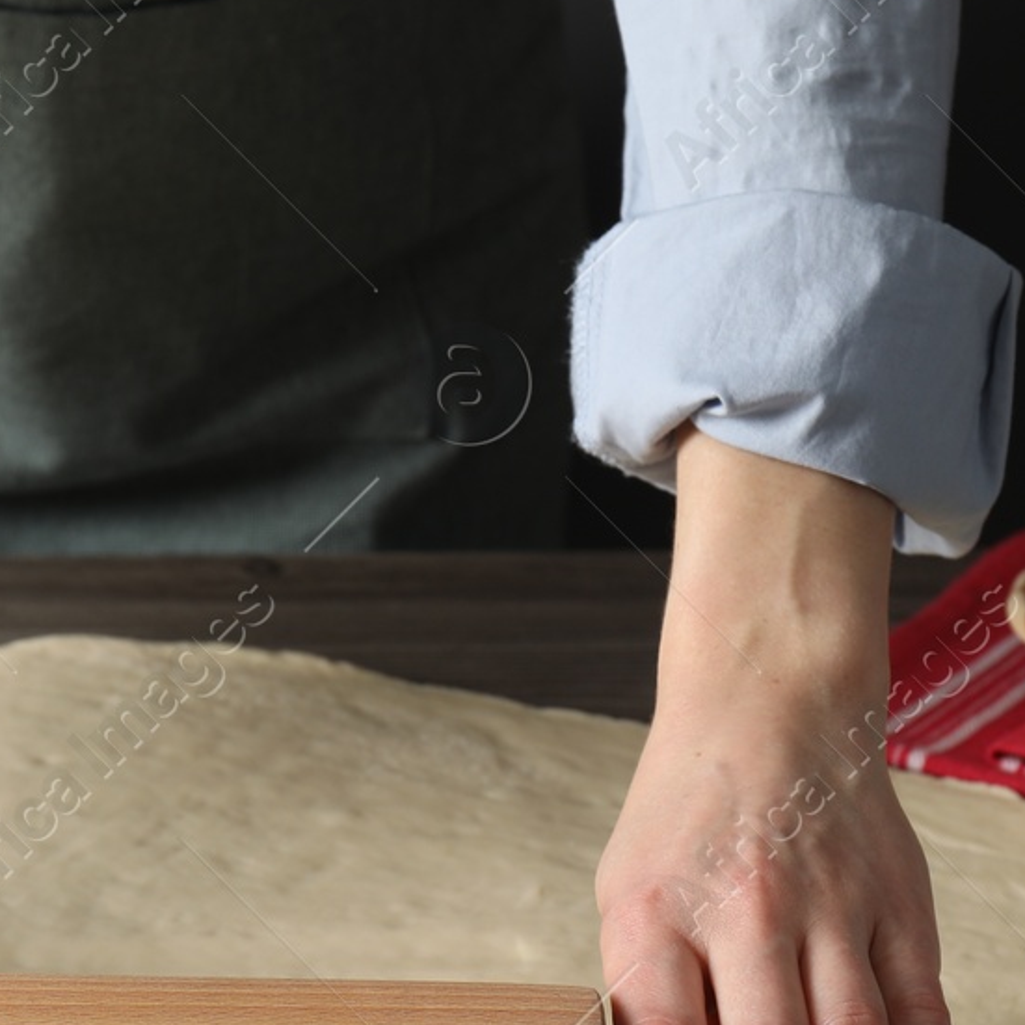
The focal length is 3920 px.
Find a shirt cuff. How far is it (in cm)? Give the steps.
Position in the image: (806, 348)
Edges: (573, 294), (1009, 395)
Span in pixels = √((1009 − 573)² + (395 − 294)²) = 448 px
True span ≈ 11.1 cm
Depth = focal length × true span / span in pixels = 3920 × 11.1 / 448 = 97.1 cm
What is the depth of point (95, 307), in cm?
133.2
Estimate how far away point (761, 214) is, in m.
0.979
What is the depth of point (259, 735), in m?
1.196
